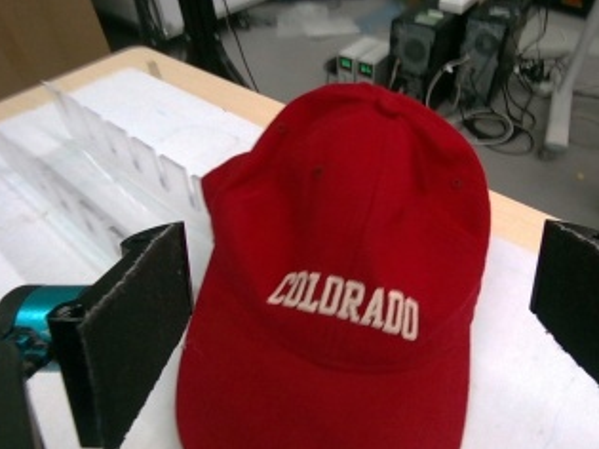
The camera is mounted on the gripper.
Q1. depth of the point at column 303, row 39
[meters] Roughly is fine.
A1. 2.34 m

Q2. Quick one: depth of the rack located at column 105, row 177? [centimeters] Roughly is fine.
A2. 40 cm

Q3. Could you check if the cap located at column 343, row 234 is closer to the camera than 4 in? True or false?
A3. False

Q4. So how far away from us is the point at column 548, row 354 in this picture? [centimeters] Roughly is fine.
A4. 26 cm

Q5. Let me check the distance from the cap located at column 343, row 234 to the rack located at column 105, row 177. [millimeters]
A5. 285 mm

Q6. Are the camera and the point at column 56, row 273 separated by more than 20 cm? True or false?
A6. True

